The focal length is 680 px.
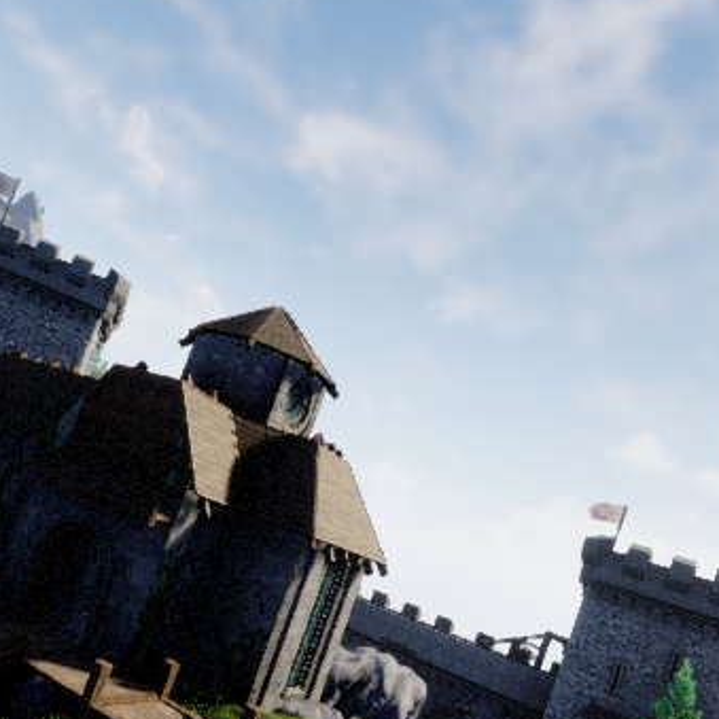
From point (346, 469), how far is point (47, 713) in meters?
13.8

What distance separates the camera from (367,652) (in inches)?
1115

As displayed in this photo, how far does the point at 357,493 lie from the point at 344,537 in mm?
3446

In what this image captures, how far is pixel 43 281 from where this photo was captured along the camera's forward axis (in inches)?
1812

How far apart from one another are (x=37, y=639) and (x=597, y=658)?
38.8m

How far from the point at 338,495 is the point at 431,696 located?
34068 millimetres

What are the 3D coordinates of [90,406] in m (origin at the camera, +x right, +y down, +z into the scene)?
(-9.14, 1.59, 22.01)

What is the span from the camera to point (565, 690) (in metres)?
44.9

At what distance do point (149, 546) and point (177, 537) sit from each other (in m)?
0.86

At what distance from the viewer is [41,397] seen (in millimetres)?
27948

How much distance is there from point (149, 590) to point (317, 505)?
5.85 metres

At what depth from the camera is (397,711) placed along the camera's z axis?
25163 millimetres

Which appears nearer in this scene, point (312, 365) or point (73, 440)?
point (73, 440)

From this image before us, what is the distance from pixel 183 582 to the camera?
66.3 ft

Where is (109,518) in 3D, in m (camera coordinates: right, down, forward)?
(-7.91, 5.01, 20.05)

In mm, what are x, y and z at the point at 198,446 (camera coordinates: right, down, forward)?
(-5048, 2743, 20477)

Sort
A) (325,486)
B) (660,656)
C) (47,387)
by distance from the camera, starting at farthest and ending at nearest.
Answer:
(660,656) > (47,387) > (325,486)

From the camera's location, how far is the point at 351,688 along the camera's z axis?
25.6 metres

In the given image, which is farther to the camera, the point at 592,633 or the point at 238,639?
the point at 592,633

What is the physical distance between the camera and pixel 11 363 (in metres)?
30.5

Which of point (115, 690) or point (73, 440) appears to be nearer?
point (115, 690)

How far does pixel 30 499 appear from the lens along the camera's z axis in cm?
2143

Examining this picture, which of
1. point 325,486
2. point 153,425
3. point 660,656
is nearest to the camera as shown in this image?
point 153,425
